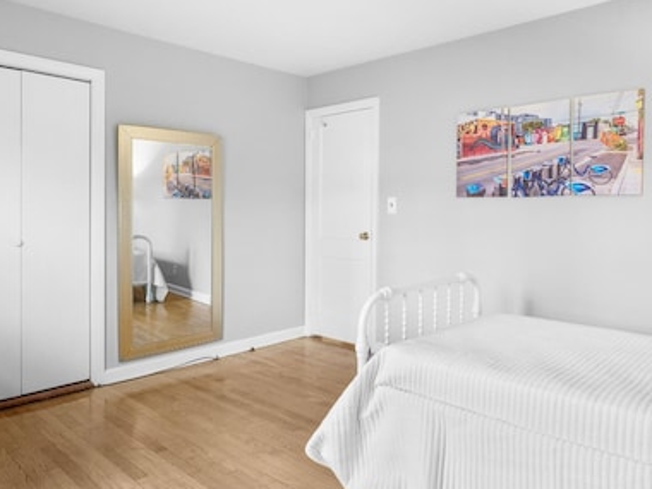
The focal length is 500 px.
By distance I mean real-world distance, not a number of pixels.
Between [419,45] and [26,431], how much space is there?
3.35 metres

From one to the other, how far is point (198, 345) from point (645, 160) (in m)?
3.38

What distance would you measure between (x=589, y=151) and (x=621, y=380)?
1487 millimetres

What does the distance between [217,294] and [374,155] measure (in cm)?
165

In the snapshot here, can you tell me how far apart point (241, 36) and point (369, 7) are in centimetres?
107

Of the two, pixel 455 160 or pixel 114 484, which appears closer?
pixel 114 484

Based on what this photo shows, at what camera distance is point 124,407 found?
3.30 meters

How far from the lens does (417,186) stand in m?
3.67

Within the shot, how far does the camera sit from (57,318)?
3.49 meters

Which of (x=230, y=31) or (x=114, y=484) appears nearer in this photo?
(x=114, y=484)

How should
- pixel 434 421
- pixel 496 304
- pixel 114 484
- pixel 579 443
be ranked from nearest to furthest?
pixel 579 443, pixel 434 421, pixel 114 484, pixel 496 304

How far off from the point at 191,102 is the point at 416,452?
305 centimetres

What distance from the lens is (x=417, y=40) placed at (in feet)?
11.2

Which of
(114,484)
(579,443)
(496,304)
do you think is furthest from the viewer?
(496,304)

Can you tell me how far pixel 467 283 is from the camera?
334 centimetres

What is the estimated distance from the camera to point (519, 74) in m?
3.00

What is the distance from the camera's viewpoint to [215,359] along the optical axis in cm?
418

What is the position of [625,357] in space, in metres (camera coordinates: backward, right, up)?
(-1.97, 1.26, -0.48)

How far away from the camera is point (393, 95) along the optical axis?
380cm

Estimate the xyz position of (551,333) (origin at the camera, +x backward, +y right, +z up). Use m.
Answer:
(-2.35, 1.11, -0.44)

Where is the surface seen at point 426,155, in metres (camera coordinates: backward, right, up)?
(-3.60, 0.75, 0.66)

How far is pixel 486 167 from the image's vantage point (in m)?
3.20
